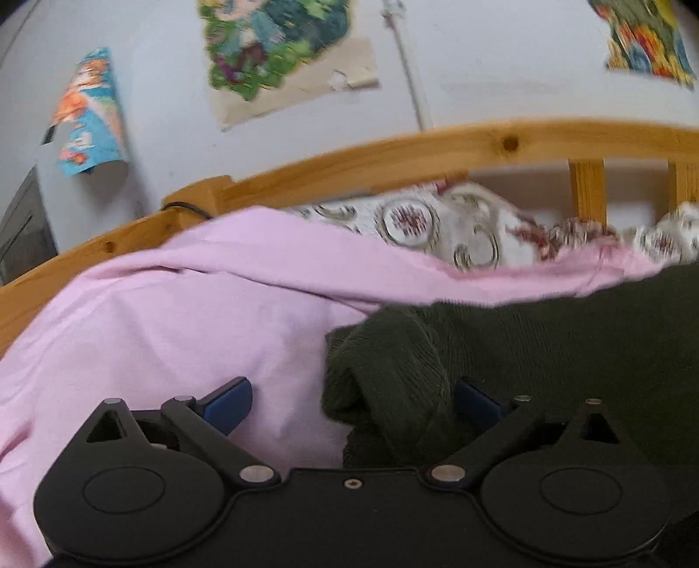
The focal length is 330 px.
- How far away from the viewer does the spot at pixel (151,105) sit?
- I'd say 44.6 centimetres.
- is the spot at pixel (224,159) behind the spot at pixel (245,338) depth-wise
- yes
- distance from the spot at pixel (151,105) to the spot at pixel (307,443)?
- Estimated: 63.2 centimetres.
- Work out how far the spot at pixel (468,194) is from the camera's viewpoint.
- 35.3 centimetres, roughly.
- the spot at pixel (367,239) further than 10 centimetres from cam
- yes
